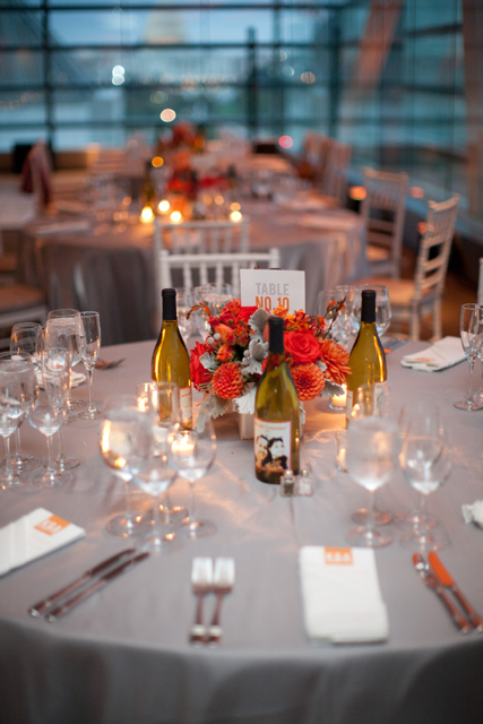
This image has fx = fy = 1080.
- does the folded napkin near [342, 595] exceed 1.1 metres in distance from the camera
True or false?
- True.
- does the white wine bottle near [276, 413] exceed 0.7 metres in distance from the camera
True or false?
- True.
- does the wine glass near [371, 466] exceed 0.7 metres in distance from the camera
True or false?
- True.
- does the dinner knife near [79, 582] exceed 0.7 metres in distance from the camera
True or false?
- True.
- does the dinner fork near [200, 592] exceed 0.59 metres in distance from the camera
True or false?
- True.
- does pixel [191, 548] exceed 3 metres in distance from the camera
True or false?
- False.
- I'm checking: pixel [456, 508] further than 3.1 metres from the camera? True or false?
- False.
